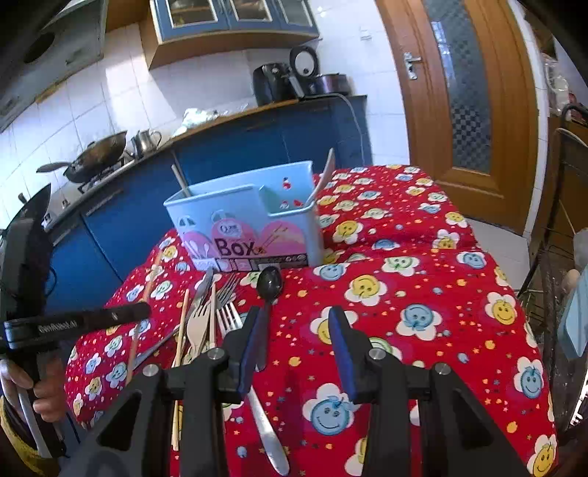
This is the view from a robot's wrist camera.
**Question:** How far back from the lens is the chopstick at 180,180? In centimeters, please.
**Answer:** That's 28.7cm.

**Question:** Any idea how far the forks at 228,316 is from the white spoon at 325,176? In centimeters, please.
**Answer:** I get 17.4cm.

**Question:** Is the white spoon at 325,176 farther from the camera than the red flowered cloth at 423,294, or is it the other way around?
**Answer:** The white spoon is deeper.

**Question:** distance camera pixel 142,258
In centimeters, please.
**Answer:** 65.1cm from the camera.

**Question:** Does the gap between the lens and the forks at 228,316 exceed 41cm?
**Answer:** No

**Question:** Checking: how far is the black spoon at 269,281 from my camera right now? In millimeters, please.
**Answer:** It's roughly 236mm from the lens.

